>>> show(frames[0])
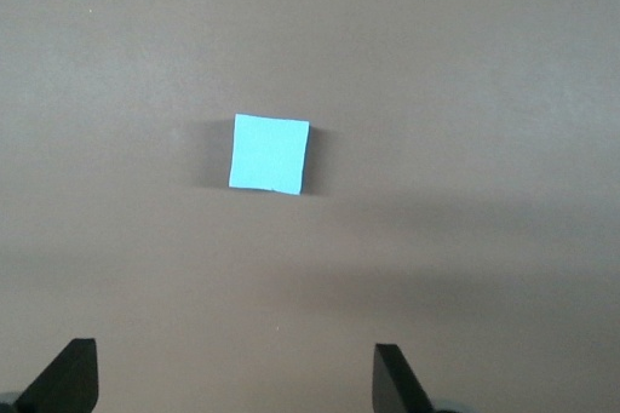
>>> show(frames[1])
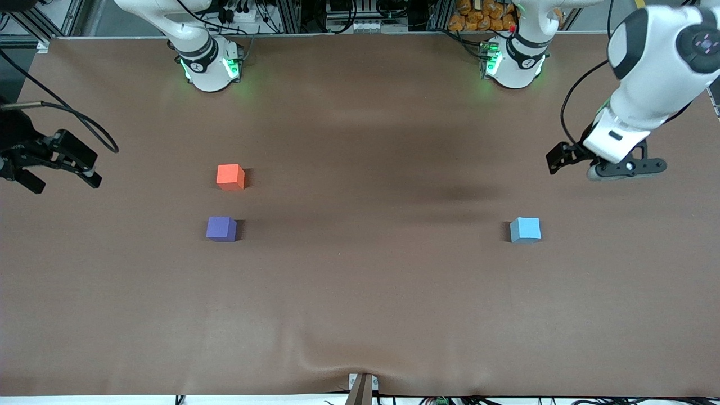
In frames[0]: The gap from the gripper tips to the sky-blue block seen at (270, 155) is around 23.5 centimetres.
